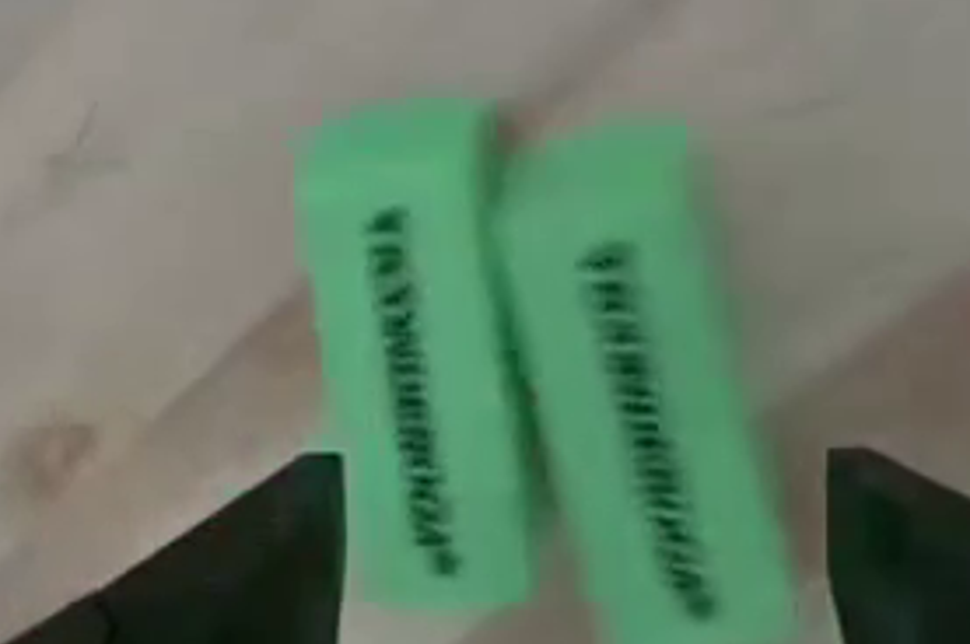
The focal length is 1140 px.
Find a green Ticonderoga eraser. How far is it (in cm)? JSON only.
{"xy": [607, 243], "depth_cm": 11.9}
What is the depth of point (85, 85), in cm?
15.5
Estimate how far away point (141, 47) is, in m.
0.151
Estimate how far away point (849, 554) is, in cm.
10.0
